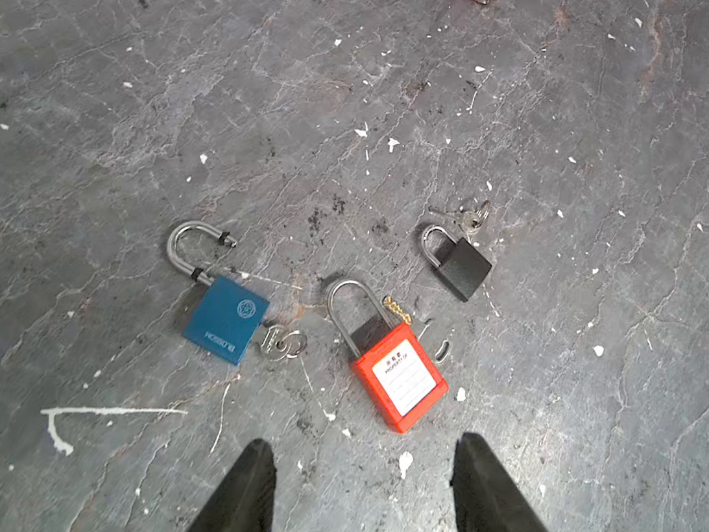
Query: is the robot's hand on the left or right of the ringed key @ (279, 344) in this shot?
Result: right
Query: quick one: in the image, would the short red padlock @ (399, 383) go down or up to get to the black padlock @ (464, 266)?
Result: up
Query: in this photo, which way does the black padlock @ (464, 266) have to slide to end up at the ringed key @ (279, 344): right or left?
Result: left
